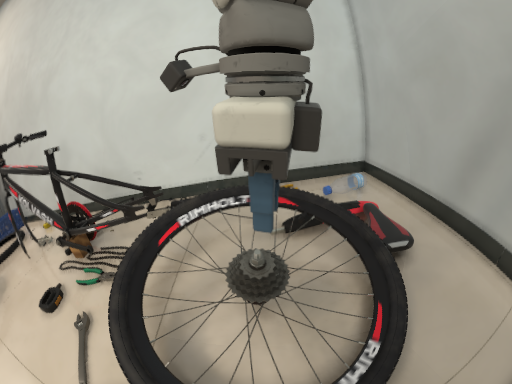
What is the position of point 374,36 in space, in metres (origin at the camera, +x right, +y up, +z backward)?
(0.513, 0.673, -0.550)

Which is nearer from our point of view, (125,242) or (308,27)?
(308,27)

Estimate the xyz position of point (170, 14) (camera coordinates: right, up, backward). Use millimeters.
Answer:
(-394, 818, -580)

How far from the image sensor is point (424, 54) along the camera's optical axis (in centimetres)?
35.5

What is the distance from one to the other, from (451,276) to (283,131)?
1.706 feet

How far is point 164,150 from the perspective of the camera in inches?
32.89

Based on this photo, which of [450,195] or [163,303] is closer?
[163,303]

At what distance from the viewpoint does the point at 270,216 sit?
186 mm

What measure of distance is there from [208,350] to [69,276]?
1.865ft

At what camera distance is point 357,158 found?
0.919m

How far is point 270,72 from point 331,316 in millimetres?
377

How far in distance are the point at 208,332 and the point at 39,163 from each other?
1551 millimetres

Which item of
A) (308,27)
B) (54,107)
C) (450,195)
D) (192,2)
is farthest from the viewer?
(54,107)

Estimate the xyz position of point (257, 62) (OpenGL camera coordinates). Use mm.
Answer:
(1, 79, -103)

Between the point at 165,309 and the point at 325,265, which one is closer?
the point at 165,309

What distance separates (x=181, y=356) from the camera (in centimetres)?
24.0

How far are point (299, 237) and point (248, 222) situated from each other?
0.611 feet

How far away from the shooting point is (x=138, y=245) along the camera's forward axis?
32.9cm

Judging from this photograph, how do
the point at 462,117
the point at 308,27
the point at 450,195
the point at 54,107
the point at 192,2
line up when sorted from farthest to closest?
1. the point at 54,107
2. the point at 192,2
3. the point at 450,195
4. the point at 462,117
5. the point at 308,27

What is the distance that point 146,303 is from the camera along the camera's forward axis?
0.352 m

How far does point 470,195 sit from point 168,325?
83.2 cm

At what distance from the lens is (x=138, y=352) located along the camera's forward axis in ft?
0.578

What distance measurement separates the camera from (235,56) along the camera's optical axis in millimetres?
104
